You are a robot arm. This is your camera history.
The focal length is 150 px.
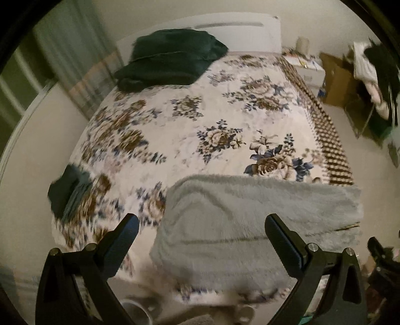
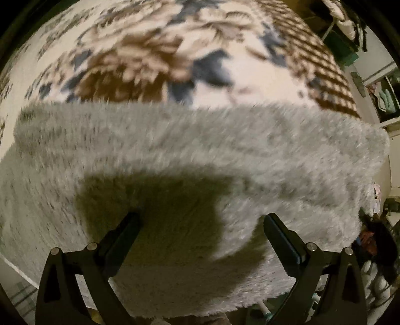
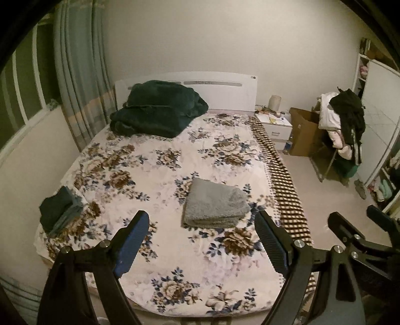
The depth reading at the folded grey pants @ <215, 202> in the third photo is 712mm.
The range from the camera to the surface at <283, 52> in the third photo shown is 1288mm.
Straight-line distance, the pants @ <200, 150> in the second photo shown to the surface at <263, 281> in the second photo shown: 156mm.
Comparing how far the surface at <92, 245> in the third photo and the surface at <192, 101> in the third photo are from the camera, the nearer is the surface at <92, 245> in the third photo.
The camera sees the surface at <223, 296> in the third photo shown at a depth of 467mm.
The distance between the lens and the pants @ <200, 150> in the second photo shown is 128mm.
